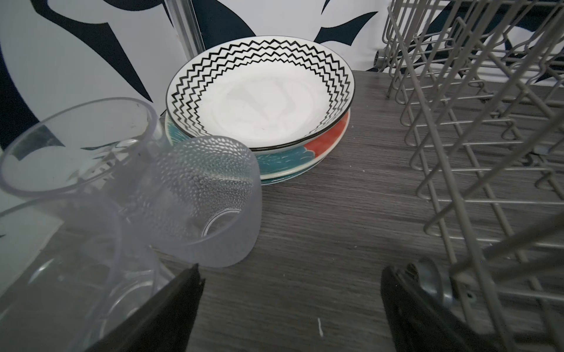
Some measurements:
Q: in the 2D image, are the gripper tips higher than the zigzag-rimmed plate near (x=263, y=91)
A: no
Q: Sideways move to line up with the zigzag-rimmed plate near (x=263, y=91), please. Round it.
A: left: 3 cm
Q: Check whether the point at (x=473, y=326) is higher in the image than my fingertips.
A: no
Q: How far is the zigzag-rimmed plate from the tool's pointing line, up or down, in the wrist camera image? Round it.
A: up: 6 cm
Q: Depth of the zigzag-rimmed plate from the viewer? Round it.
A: 27 cm
